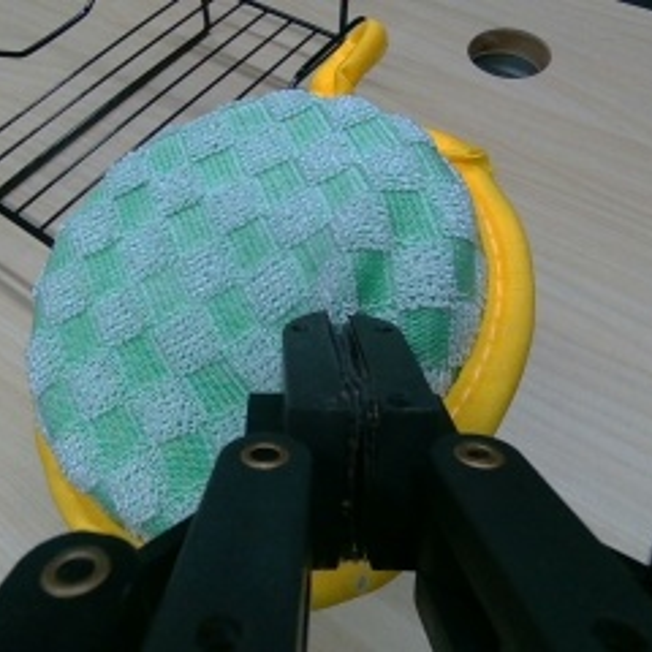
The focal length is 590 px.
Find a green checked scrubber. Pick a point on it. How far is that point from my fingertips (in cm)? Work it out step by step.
Where the fingertips would meet: pixel (331, 360), depth ≈ 11.2 cm
Green checked scrubber: pixel (286, 210), depth ≈ 12.8 cm
Ahead = object depth − fingertip depth = 12.8 − 11.2 = 1.6 cm
Right of the fingertips ≈ -0.8 cm
Down from the fingertips ≈ -3.1 cm
Distance = √(ahead² + right² + down²) = √(1.6² + (-0.8)² + (-3.1)²) = 3.6 cm
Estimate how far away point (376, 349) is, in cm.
9.1
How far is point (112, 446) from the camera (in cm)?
12.0
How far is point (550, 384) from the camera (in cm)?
25.0
